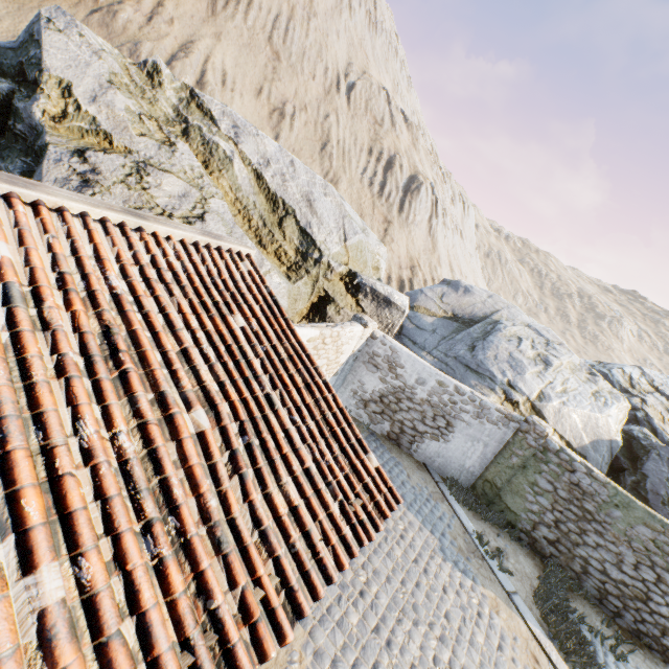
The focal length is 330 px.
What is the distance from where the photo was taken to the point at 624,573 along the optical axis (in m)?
8.64

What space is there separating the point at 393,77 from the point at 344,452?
67.6 meters

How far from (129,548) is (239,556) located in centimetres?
78

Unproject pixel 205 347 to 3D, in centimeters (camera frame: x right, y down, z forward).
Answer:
(-131, 13, 339)

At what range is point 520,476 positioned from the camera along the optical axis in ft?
32.4

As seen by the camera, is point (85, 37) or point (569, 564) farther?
point (85, 37)

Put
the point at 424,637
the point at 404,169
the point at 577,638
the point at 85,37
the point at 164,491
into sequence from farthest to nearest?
the point at 404,169 > the point at 85,37 > the point at 577,638 > the point at 424,637 > the point at 164,491

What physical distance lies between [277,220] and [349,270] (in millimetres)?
3060

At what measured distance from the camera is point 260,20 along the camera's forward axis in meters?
34.7

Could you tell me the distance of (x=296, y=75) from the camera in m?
35.4

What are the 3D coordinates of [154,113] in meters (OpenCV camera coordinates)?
(-5.77, -7.08, 10.71)

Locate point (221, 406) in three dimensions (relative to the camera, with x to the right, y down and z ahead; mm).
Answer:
(-1040, 656, 3066)

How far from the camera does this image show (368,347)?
36.6 feet

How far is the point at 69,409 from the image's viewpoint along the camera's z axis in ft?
7.38

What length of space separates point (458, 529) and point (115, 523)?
9.39 meters

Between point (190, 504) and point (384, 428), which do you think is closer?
point (190, 504)

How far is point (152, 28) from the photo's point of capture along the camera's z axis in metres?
26.6

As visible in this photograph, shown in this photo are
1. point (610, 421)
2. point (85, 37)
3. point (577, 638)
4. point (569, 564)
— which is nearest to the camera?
point (577, 638)

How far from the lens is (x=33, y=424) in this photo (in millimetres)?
2070

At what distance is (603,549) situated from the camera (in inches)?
349

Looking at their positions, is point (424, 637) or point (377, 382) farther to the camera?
point (377, 382)

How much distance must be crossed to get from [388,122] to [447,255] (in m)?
19.1

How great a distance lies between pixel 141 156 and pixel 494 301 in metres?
15.6
